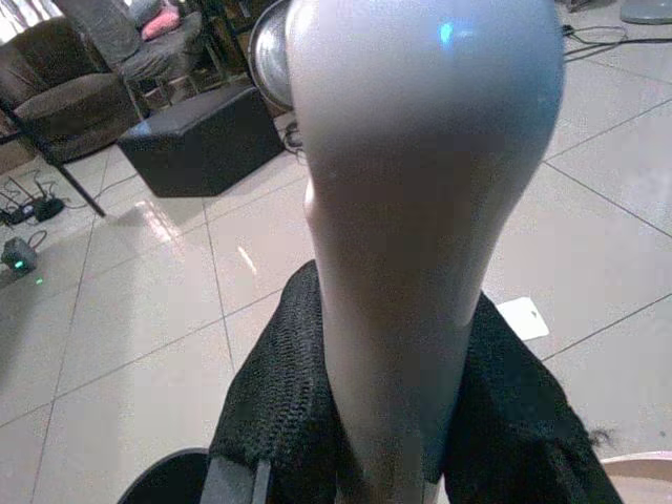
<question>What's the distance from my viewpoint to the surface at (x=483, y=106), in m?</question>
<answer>0.049m</answer>
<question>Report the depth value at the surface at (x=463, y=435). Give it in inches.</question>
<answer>2.3in</answer>
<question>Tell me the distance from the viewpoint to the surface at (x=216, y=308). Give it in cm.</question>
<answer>125.5cm</answer>
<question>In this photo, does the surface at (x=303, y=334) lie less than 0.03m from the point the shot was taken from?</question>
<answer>no</answer>
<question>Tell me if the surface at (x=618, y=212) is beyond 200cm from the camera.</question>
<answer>no</answer>
